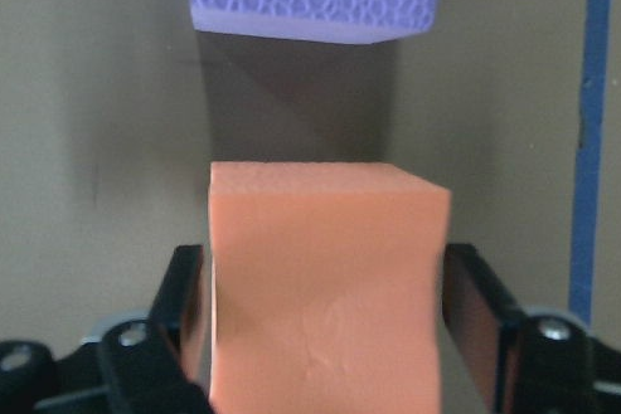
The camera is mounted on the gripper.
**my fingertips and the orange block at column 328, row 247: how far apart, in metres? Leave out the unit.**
0.016

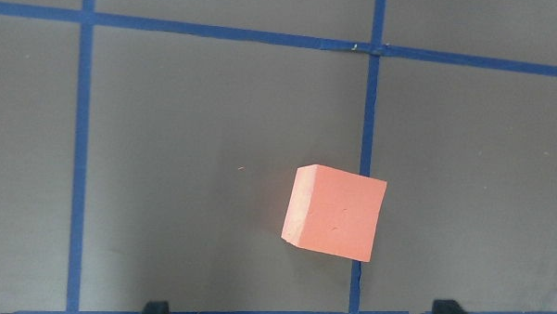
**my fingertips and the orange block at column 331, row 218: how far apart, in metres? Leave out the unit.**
0.168

